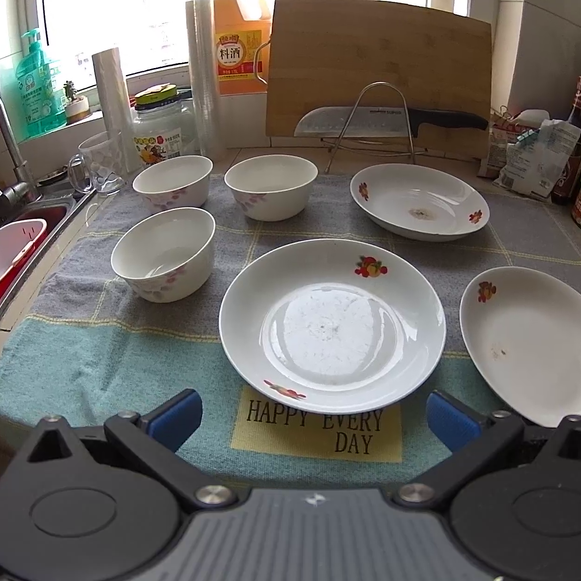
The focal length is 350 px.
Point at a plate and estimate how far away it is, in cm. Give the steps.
Pixel: (330, 324)
Edge pixels: (219, 326), (445, 326)
Size in pixels = 445 - 219 = 226 px
True size ~ 17.9 cm
Distance from the camera = focal length * true size / size in pixels = 350 * 17.9 / 226 = 27.7 cm
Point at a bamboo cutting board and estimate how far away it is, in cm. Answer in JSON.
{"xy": [327, 46], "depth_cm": 40.8}
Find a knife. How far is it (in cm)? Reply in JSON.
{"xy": [371, 122], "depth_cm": 45.2}
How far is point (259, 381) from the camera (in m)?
0.24
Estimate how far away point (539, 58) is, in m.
0.39
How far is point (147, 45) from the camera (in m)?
0.52
